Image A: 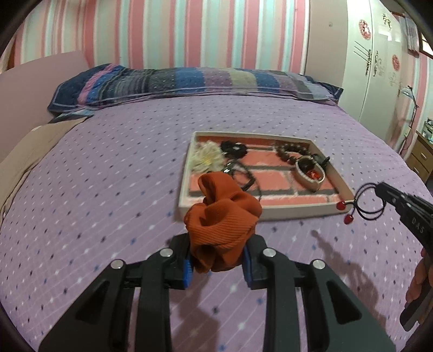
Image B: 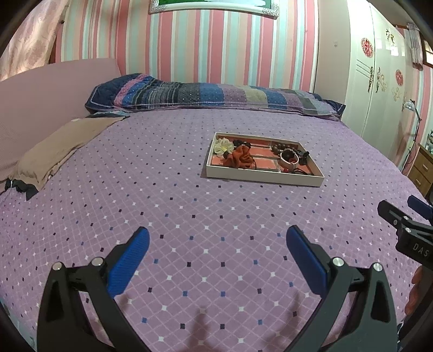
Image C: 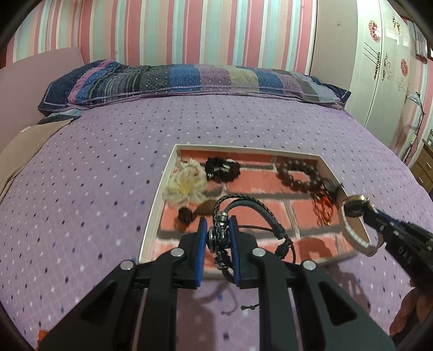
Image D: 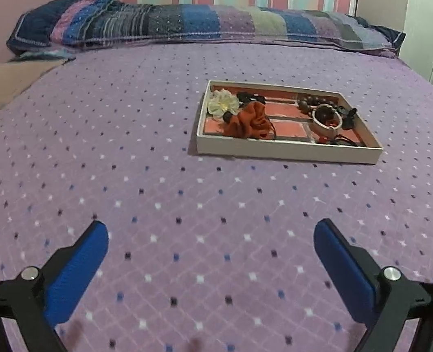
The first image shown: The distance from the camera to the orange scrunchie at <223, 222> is 8 cm.
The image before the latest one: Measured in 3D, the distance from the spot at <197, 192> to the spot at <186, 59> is 139 cm.
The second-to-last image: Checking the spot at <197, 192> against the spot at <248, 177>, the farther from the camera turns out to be the spot at <248, 177>.
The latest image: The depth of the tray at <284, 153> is 39 cm.
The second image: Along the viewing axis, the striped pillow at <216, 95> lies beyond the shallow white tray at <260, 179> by 65 cm.
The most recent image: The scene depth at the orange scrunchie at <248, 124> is 36 cm.
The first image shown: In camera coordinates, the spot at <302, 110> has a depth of 77 cm.
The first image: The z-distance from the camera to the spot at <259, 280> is 6 cm.
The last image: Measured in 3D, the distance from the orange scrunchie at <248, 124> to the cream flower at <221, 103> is 15 cm.
